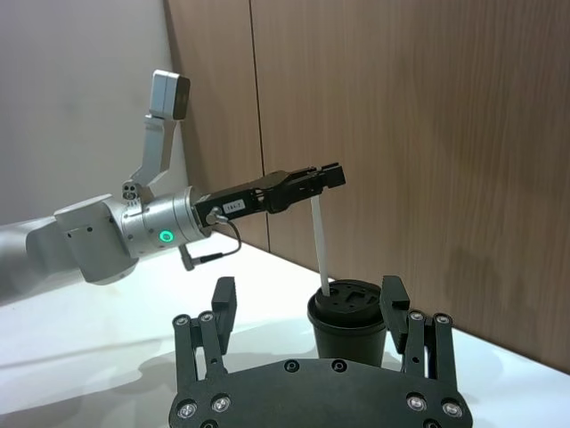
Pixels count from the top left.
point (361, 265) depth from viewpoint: 58.0 cm
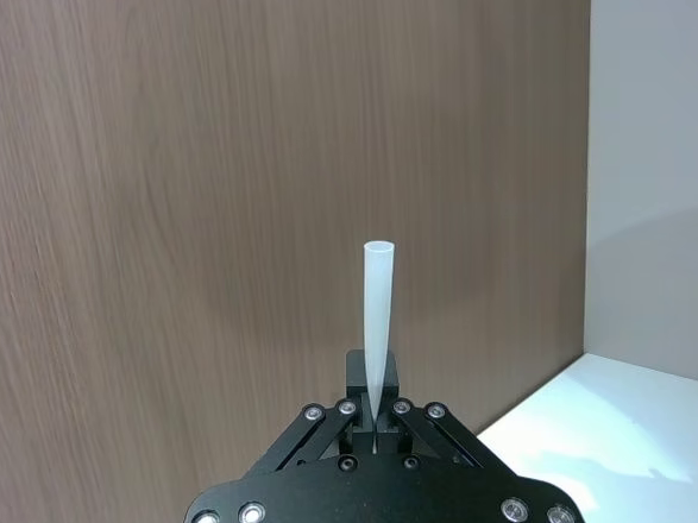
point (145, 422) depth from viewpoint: 32.2 cm
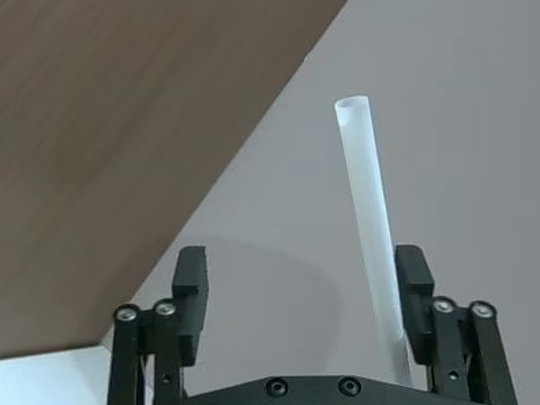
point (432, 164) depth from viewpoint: 61.0 cm
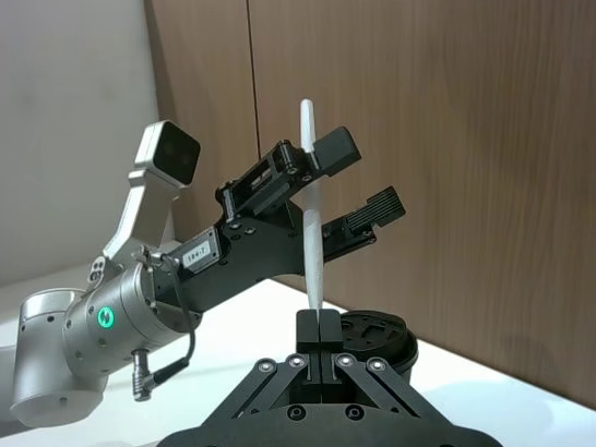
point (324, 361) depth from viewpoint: 15.2 cm
